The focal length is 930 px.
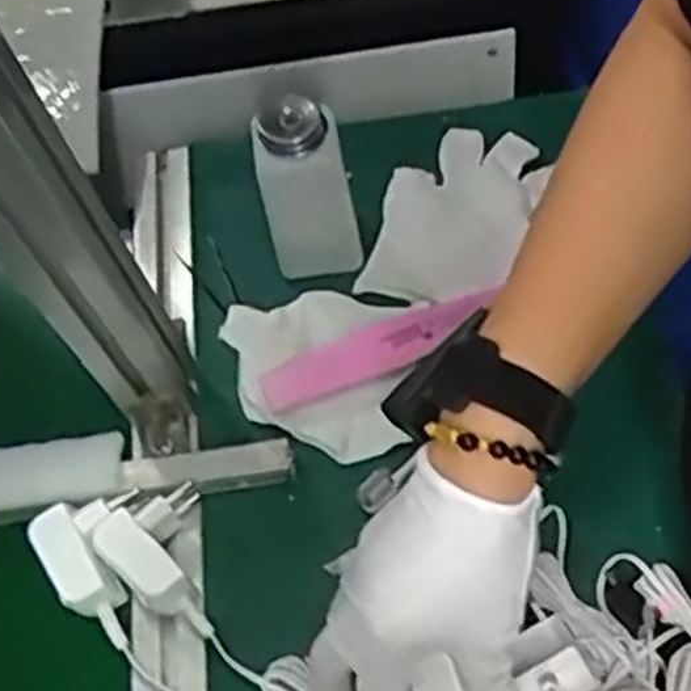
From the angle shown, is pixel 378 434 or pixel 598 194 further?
pixel 378 434

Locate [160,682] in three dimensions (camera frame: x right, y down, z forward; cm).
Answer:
(-9.9, 18.3, 51.3)

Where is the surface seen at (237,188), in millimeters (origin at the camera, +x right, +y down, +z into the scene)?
(-72, -107, 656)

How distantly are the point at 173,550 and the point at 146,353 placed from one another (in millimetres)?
132

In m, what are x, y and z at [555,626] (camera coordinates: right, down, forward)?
(0.110, 0.147, 0.475)

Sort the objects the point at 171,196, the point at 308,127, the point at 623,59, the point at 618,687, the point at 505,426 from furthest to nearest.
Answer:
the point at 171,196 > the point at 308,127 > the point at 618,687 > the point at 623,59 > the point at 505,426

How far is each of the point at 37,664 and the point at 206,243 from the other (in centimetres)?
28.9

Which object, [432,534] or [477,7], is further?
[477,7]

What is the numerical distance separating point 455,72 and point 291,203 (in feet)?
0.893

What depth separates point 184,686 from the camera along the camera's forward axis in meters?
0.516

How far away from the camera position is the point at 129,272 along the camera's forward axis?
2.030ft

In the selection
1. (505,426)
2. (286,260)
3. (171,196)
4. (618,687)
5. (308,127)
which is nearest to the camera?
(505,426)

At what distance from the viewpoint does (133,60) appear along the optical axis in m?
0.720

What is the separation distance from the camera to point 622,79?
410 mm

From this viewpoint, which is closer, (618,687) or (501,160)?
(618,687)

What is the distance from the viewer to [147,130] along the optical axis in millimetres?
775

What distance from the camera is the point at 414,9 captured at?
737 millimetres

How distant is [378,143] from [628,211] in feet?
0.975

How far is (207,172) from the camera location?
681mm

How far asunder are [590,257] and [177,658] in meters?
0.313

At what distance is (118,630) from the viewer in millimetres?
519

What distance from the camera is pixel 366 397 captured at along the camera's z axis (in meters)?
0.570

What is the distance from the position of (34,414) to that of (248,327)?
146mm
